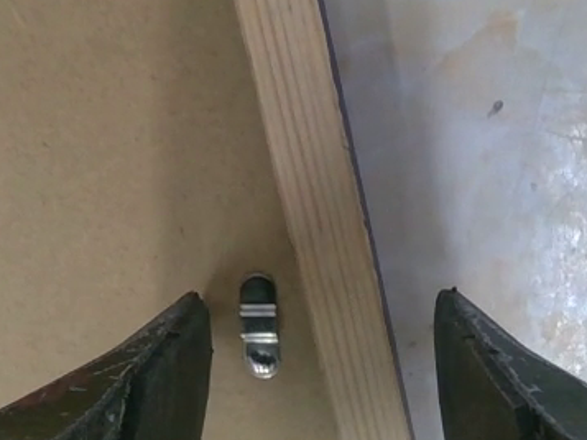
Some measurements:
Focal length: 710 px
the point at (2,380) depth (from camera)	16.9 cm
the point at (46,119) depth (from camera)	15.3 cm
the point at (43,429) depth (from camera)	7.9 cm
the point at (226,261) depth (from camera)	15.7 cm
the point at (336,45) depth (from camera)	14.6 cm
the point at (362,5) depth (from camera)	14.3 cm
